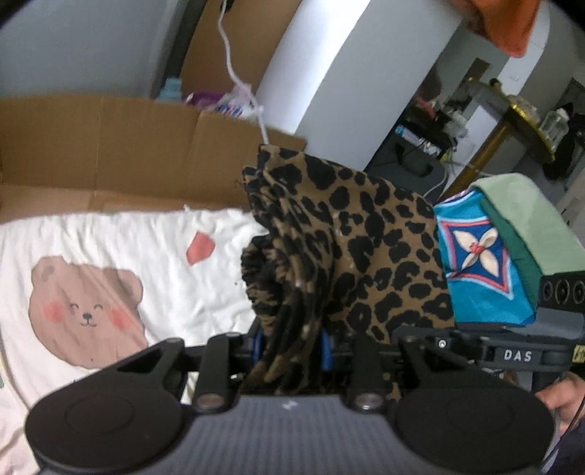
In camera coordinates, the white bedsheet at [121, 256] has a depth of 0.406m.
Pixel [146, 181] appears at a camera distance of 0.514m.
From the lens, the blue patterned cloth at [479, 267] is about 0.467m away.
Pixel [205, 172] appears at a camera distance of 0.539m.
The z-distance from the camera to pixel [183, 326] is 0.384m.
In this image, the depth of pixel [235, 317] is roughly 0.435m.
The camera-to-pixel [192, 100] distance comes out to 0.453m.
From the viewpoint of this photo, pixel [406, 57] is 0.425m away.
